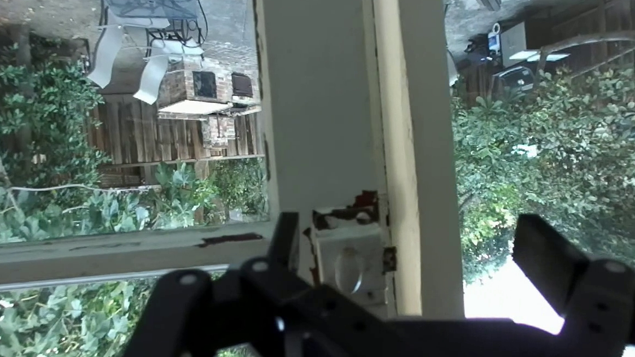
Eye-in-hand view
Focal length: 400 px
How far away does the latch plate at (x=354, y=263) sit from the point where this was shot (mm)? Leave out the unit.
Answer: 164
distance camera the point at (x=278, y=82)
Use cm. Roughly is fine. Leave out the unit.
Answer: 19
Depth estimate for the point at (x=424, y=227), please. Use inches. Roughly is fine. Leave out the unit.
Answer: 11
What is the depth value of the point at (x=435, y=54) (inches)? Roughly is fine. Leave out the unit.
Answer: 12
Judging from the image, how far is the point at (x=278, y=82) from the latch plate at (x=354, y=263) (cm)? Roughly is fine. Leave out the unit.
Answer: 9
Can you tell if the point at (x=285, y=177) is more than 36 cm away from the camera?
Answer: No.
